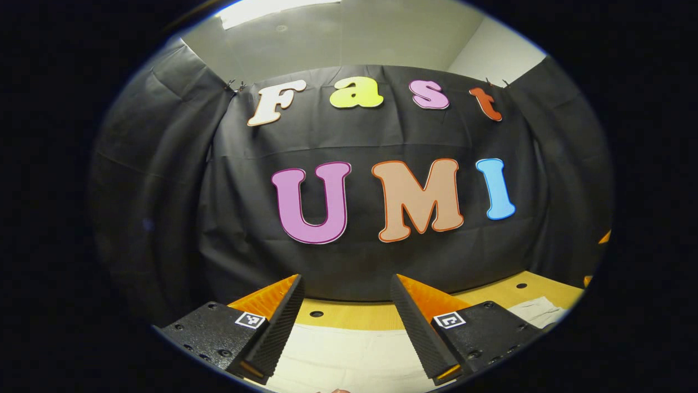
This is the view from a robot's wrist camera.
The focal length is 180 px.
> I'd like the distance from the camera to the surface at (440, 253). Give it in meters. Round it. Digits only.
0.52
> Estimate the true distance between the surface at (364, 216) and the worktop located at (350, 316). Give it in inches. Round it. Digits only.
16
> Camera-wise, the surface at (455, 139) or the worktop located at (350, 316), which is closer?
worktop located at (350, 316)
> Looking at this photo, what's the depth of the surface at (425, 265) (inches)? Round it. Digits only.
21
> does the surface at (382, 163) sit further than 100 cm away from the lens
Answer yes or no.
no
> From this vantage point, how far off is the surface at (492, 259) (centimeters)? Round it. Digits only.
49
